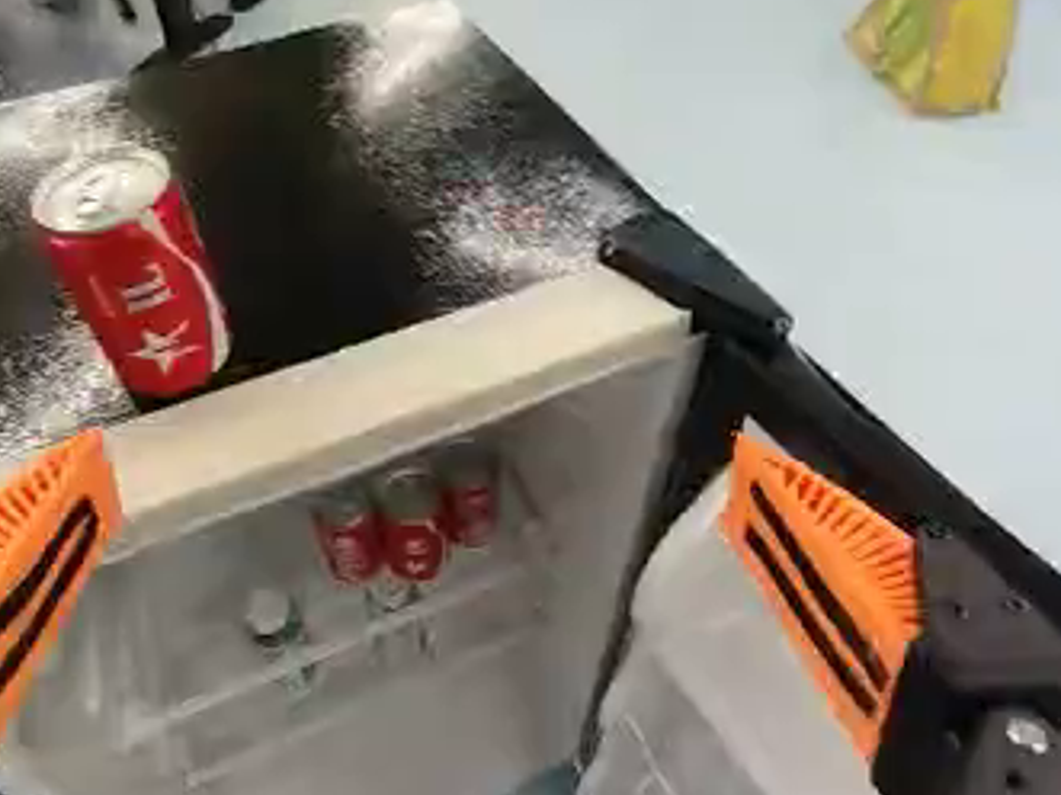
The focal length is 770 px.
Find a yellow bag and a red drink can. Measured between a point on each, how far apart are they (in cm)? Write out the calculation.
Yellow bag: pixel (937, 33), depth ≈ 180.3 cm
Red drink can: pixel (466, 463), depth ≈ 65.9 cm
Gap in the image plane ≈ 140.6 cm
Depth gap = 180.3 - 65.9 = 114.4 cm
Distance = sqrt(gap in the image plane^2 + depth gap^2) = sqrt(140.6^2 + 114.4^2) = 181.3 cm
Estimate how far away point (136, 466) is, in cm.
33.5
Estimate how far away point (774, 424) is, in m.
0.358
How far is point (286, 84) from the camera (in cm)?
57.0
